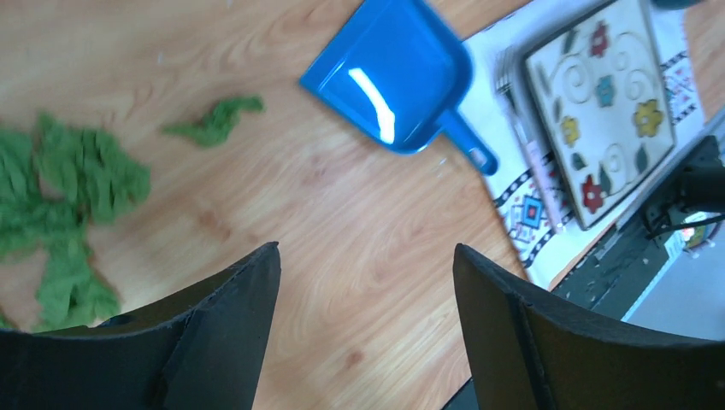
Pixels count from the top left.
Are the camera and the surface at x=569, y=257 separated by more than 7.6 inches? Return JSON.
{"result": true}
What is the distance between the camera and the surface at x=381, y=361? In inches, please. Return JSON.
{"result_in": 13.4}
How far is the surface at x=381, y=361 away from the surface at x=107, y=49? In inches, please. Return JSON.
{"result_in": 12.6}
